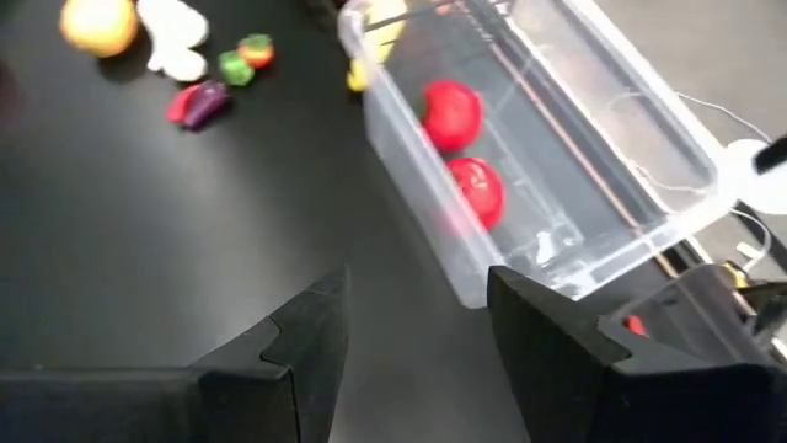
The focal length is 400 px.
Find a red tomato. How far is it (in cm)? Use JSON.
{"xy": [480, 182], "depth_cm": 34.2}
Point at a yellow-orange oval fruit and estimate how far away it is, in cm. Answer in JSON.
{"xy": [100, 22], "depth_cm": 39.7}
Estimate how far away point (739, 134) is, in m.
1.509
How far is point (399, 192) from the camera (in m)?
0.401
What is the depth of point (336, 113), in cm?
43.0
